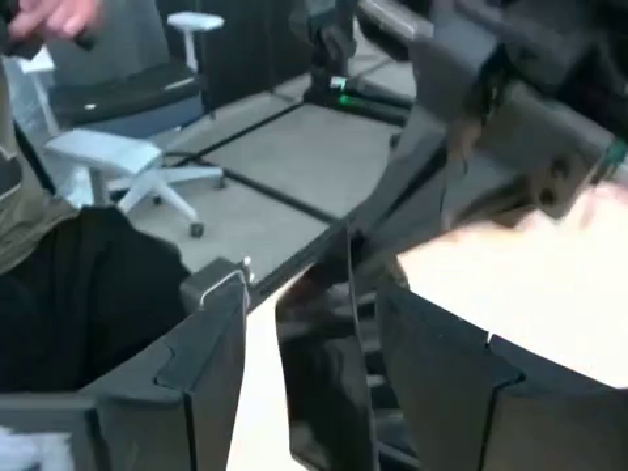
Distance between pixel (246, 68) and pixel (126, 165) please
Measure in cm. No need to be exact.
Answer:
262 cm
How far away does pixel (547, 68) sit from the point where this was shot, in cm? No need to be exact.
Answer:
13 cm
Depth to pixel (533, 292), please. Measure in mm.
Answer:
379 mm
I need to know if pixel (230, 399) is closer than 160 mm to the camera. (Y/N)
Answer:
Y
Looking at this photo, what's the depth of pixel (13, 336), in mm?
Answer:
508 mm
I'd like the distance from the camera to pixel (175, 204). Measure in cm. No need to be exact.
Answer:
187 cm
